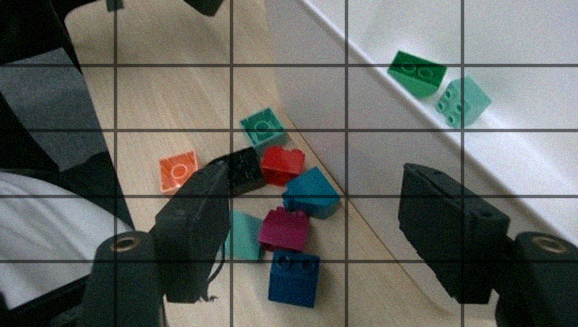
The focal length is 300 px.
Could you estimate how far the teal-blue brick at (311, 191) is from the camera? 21.8 centimeters
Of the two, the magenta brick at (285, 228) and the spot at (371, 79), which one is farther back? The magenta brick at (285, 228)
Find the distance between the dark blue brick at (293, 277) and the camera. 19.2 centimeters
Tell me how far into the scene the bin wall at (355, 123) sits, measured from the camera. 15.9 centimeters
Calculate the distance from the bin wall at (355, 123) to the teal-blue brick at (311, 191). 7.5 centimeters
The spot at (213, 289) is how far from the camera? 21.8 centimeters
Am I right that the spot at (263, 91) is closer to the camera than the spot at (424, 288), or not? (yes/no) No
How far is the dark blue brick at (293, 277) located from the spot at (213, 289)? 6.7 centimeters
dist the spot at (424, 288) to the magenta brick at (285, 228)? 10.0 centimeters
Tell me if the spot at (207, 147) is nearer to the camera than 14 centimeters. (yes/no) No
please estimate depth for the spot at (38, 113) 111.2 centimeters
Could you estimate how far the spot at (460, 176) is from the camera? 9.7 centimeters
